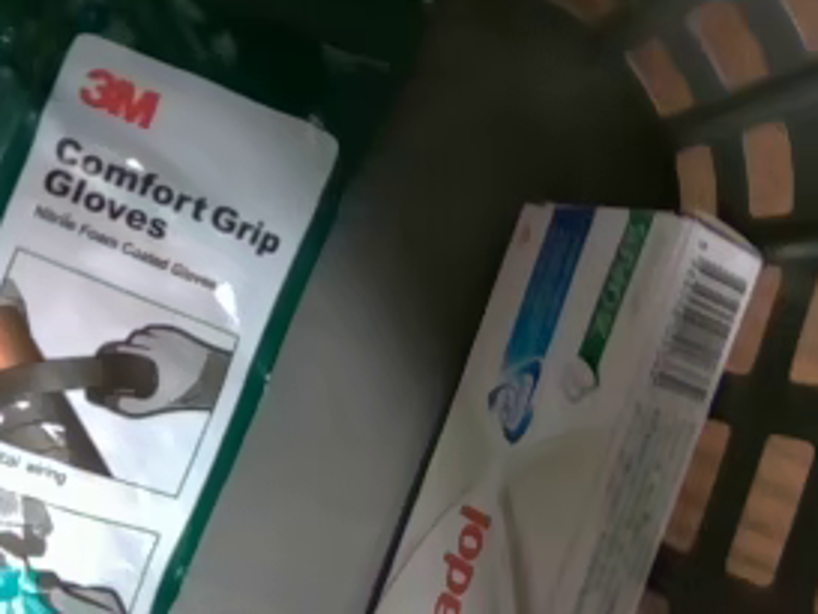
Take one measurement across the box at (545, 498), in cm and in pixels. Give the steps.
Physical size: about 5.4 cm
Endpoints: (432, 455), (658, 542)
Apparent size = sqrt((658 - 432)^2 + (542 - 455)^2) = 242 px
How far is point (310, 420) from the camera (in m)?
0.224
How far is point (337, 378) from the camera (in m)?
0.224
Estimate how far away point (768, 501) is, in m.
0.171
